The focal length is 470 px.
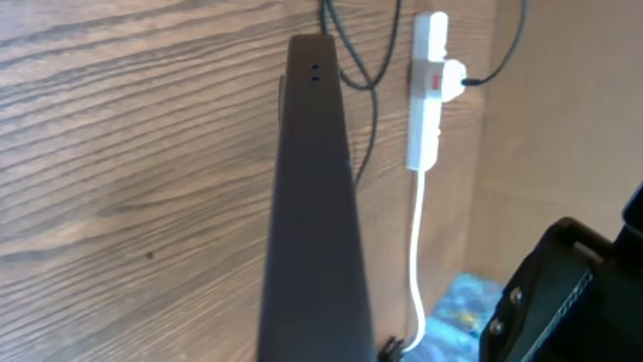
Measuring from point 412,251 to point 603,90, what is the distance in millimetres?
479

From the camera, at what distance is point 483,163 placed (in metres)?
1.013

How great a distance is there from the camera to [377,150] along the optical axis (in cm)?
57.1

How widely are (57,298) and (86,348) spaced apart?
41mm

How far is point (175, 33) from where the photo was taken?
0.293 meters

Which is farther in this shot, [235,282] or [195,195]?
[235,282]

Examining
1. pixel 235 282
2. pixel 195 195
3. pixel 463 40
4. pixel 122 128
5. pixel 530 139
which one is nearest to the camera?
pixel 122 128

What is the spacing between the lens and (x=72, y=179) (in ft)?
0.822

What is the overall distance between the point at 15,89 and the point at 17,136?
2.2cm

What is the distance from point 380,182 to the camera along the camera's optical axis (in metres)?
0.596

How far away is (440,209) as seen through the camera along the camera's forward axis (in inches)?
33.11

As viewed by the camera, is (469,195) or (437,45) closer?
(437,45)

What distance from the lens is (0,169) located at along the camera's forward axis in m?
0.220

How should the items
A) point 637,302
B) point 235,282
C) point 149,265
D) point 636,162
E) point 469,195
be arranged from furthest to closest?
point 469,195, point 636,162, point 235,282, point 149,265, point 637,302

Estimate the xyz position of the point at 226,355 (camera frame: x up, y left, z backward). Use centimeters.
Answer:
(-14.9, 8.1, -38.8)

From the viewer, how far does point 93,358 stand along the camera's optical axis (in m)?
0.278

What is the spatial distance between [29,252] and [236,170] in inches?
6.19

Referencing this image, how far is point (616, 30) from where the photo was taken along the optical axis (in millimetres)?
820

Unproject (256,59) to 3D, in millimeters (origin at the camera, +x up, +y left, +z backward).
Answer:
(92, 50, -360)

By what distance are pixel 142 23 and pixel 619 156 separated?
0.884 m

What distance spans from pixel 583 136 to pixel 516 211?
0.661 feet

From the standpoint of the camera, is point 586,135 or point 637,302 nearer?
point 637,302

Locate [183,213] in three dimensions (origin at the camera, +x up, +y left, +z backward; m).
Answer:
(-0.023, 0.096, -0.322)
